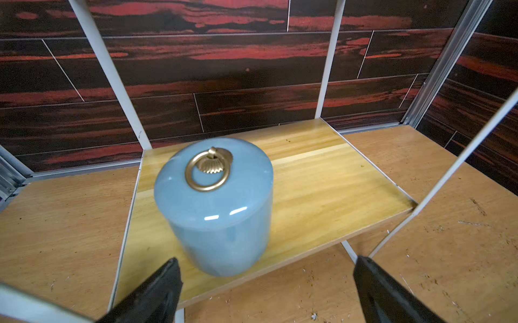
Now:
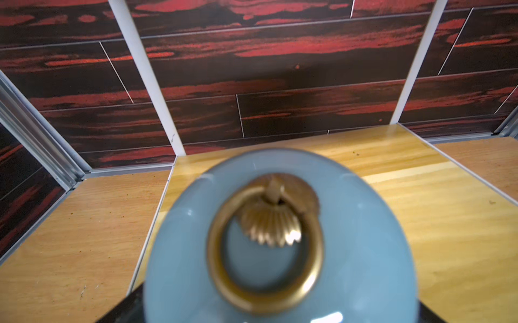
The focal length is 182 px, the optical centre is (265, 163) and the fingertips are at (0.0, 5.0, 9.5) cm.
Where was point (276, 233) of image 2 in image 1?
[212, 169]
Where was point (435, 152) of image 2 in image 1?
[338, 137]
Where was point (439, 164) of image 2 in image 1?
[339, 145]
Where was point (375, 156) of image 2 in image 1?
[301, 142]
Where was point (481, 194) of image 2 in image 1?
[357, 161]
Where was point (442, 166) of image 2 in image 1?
[340, 146]
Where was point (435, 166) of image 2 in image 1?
[336, 146]
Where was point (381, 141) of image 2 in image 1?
[307, 131]
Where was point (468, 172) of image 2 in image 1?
[354, 149]
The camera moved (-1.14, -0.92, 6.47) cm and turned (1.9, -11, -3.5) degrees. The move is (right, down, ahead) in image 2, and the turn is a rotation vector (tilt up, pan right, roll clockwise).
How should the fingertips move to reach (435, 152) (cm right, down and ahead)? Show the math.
In image 1: (338, 137)
Lens distortion: small
With the camera's turn undone = (338, 137) rotated by (-1.9, 11, 3.5) degrees = (384, 147)
Shift in x = 384 - 435 = -51 px
Pixels from centre = 384 - 265 = 119 px
Depth = (focal length × move right - pixels from centre × move ahead) / shift = (182 × (-1.14) - 119 × 6.47) / (-51) = (-207.48 - 769.93) / (-51) = -977.41 / (-51) = 19.2 cm
Right of the camera = (x - centre x) × depth / focal length = (435 - 265) × 19.2 / 182 = 17.9 cm
Down from the camera = (y - centre y) × depth / focal length = (152 - 163) × 19.2 / 182 = -1.2 cm
From the fingertips = (right, down, depth) - fingertips = (17.9, -1.2, 19.2) - (0.0, 5.0, 9.5) = (17.9, -6.2, 9.7) cm
Is that point where the fingertips would close? no
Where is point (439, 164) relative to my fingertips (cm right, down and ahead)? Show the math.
In image 1: (339, 145)
Lens distortion: small
With the camera's turn undone = (339, 145) rotated by (-1.9, 11, 3.5) degrees = (384, 156)
Shift in x = 384 - 439 = -55 px
Pixels from centre = 384 - 265 = 119 px
Depth = (focal length × move right - pixels from centre × move ahead) / shift = (182 × (-1.14) - 119 × 6.47) / (-55) = (-207.48 - 769.93) / (-55) = -977.41 / (-55) = 17.8 cm
Right of the camera = (x - centre x) × depth / focal length = (439 - 265) × 17.8 / 182 = 17.0 cm
Down from the camera = (y - centre y) × depth / focal length = (164 - 163) × 17.8 / 182 = 0.1 cm
From the fingertips = (right, down, depth) - fingertips = (17.0, 0.1, 17.8) - (0.0, 5.0, 9.5) = (17.0, -4.9, 8.3) cm
Is that point where the fingertips would close? no
